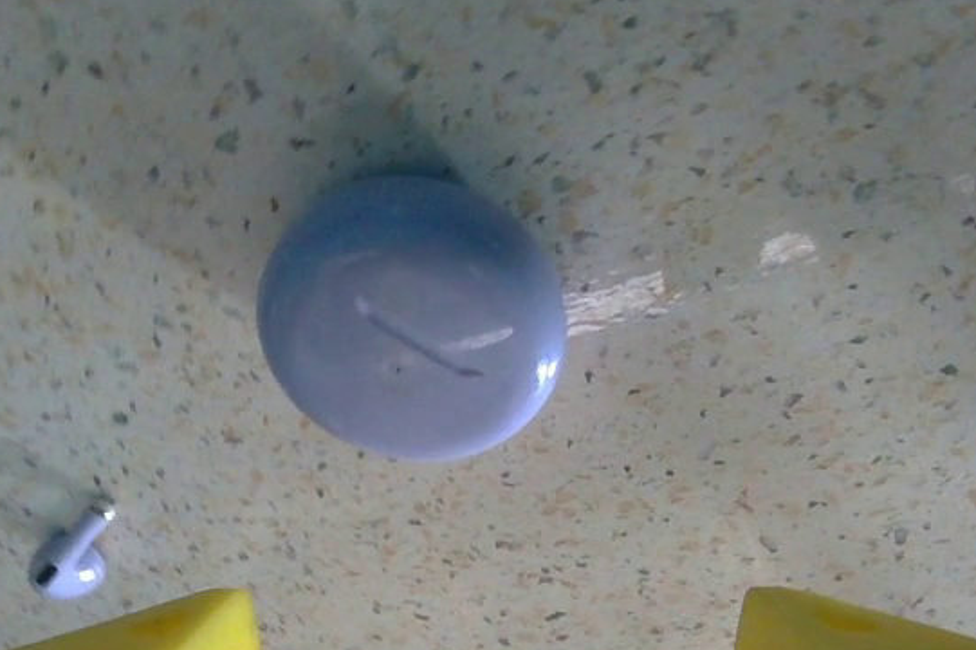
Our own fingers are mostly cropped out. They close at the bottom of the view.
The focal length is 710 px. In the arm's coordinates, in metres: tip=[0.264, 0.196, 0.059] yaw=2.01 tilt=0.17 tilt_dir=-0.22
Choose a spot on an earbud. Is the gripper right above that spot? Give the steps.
Earbud: at (69, 569)
Spot straight below the gripper: (515, 455)
Gap right in the picture: about -0.106 m
Gap up in the picture: about -0.051 m
Picture right, in the arm's axes = (cos(yaw), sin(yaw)) = (cos(2.01), sin(2.01)) = (-0.425, 0.905)
Picture up, in the arm's axes = (-sin(yaw), cos(yaw)) = (-0.905, -0.425)
Move = gap right * picture right + gap up * picture up = -0.106 * (-0.425, 0.905) + (-0.051) * (-0.905, -0.425) = (0.091, -0.074) m
Target = tip + move = (0.264, 0.196) + (0.091, -0.074) = (0.355, 0.122) m
Length of the move = sqrt(0.091^2 + (-0.074)^2) = 0.117 m
Lined up (within 0.02 m)? 0.117 >= 0.02, so no
